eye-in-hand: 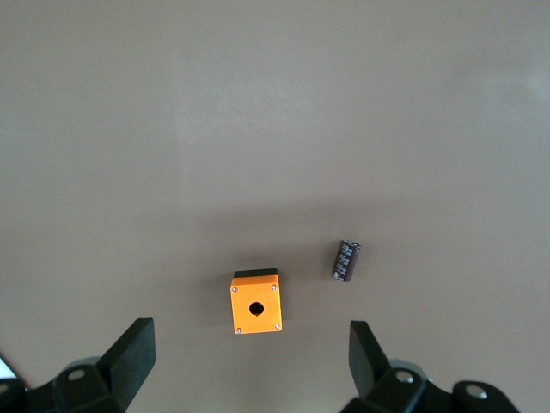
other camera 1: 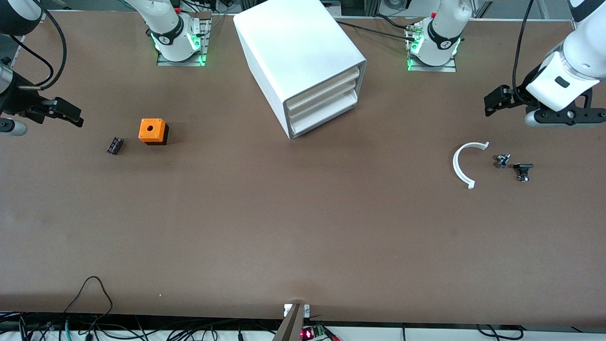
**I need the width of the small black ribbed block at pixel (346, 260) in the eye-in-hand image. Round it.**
3 cm

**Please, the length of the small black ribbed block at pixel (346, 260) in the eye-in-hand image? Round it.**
6 cm

